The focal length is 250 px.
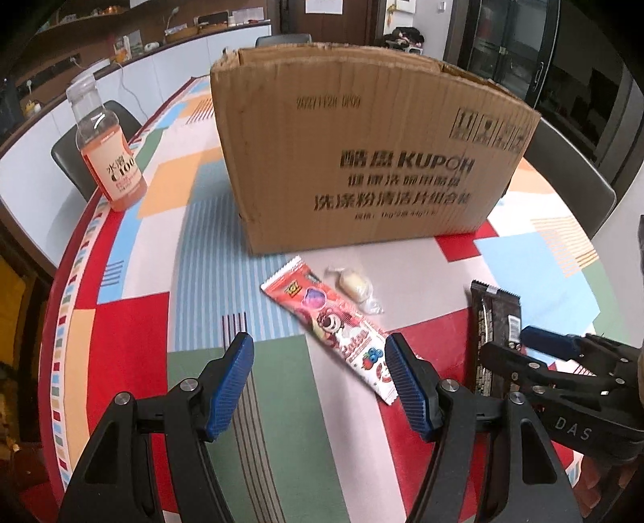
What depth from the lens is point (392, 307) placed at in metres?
0.185

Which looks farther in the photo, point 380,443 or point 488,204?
point 488,204

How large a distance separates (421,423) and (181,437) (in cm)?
7.5

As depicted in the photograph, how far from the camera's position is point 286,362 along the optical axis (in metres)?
0.162

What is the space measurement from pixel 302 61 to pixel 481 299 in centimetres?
20.9

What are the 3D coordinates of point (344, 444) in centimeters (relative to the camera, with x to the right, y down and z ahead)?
(1.6, 11.1, 13.2)

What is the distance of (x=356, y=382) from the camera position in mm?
155

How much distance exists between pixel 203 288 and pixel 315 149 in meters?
0.141

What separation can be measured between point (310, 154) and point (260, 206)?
0.049 meters

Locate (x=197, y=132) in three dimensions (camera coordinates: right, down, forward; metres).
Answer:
(-0.219, -0.256, 0.354)

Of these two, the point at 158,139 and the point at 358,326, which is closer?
the point at 358,326

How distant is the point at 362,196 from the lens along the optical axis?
16.3 centimetres

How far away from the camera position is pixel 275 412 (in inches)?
5.63

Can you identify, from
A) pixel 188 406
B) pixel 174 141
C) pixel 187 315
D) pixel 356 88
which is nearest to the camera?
pixel 188 406

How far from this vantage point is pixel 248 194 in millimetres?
146

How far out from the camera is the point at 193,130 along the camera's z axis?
0.360 m

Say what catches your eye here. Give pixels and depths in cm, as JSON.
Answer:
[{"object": "small wrapped candy", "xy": [354, 288], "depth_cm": 18.3}, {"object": "cardboard box", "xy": [362, 153], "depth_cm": 13.3}, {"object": "red snack packet", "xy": [342, 329], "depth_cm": 16.5}, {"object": "dark bag", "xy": [493, 322], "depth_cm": 16.1}]

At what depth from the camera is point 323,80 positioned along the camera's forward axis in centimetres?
9.2
